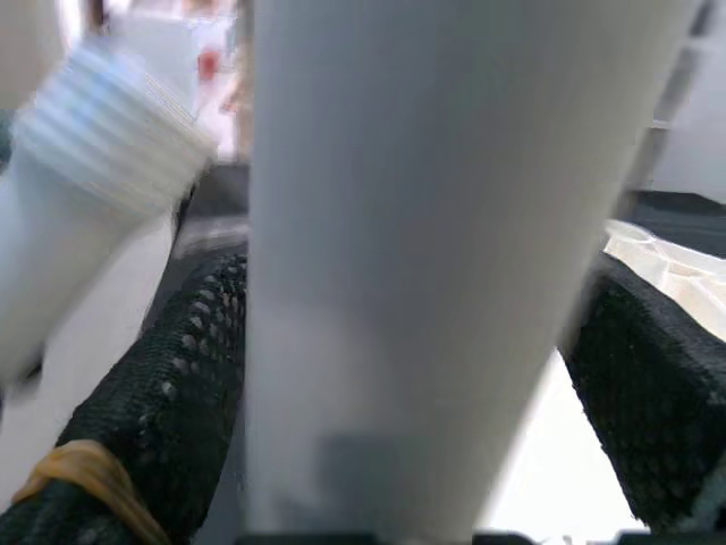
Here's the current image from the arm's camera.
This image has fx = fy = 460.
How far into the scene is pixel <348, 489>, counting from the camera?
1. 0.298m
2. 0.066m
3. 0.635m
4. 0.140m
2
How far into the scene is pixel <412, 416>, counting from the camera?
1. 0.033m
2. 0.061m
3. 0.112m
2
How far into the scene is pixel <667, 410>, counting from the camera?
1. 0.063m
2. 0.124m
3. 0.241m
1
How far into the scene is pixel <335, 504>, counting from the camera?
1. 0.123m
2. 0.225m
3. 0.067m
3
